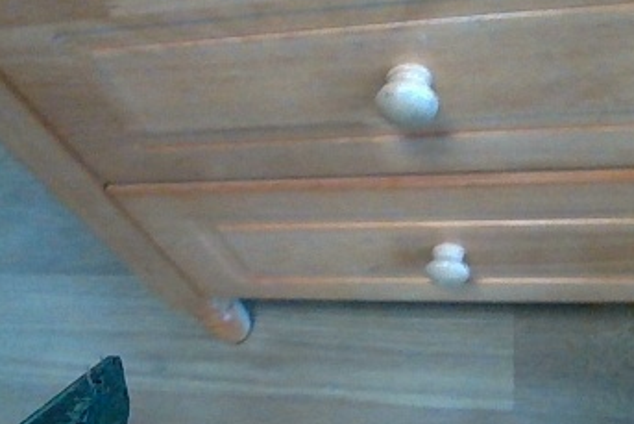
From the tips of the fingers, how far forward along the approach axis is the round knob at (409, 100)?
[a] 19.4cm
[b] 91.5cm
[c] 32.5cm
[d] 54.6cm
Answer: [a]
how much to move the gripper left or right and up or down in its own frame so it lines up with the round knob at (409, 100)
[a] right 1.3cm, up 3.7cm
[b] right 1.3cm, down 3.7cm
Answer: [b]
